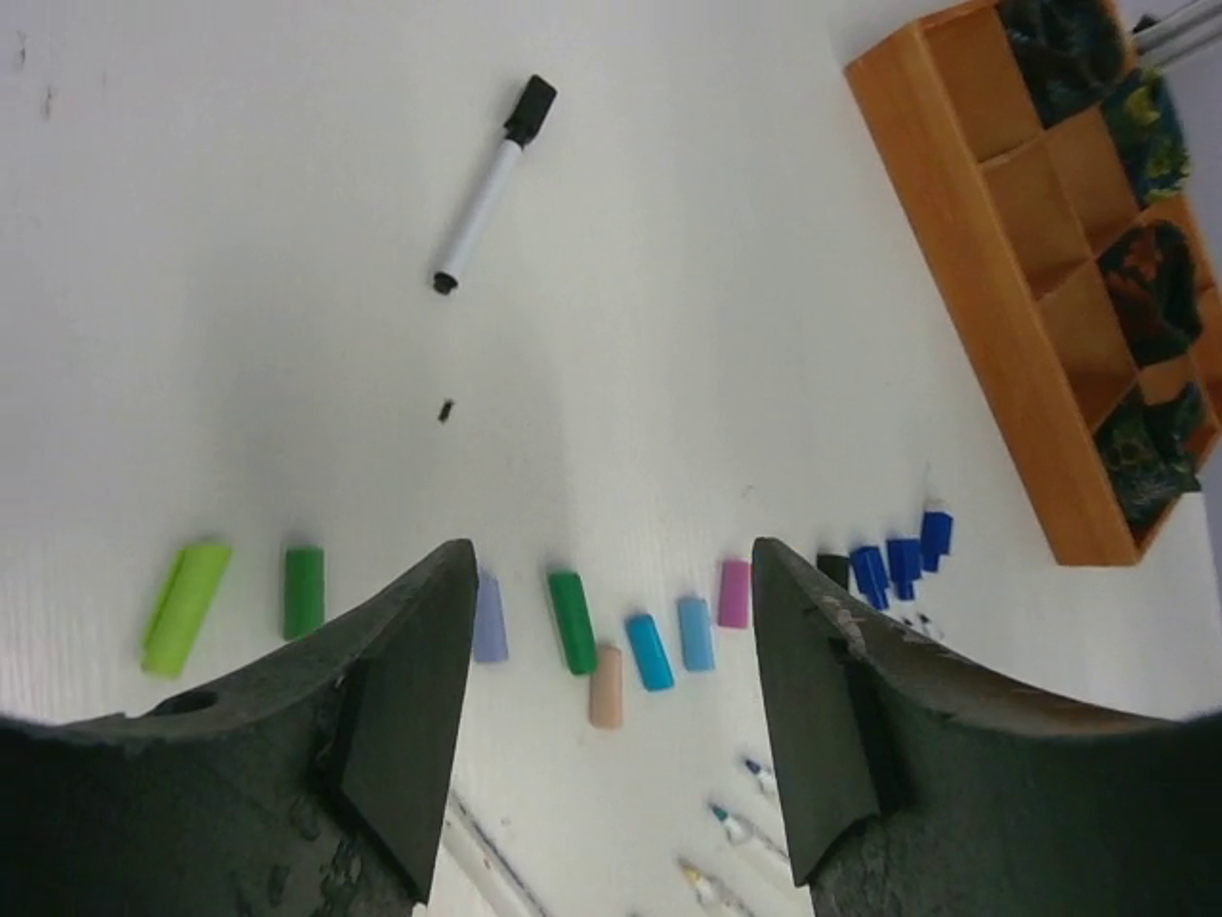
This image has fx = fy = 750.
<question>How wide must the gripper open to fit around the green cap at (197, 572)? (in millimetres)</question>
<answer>14 millimetres</answer>
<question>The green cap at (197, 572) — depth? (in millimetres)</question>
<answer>227 millimetres</answer>
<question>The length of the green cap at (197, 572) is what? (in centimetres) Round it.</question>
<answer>4 centimetres</answer>
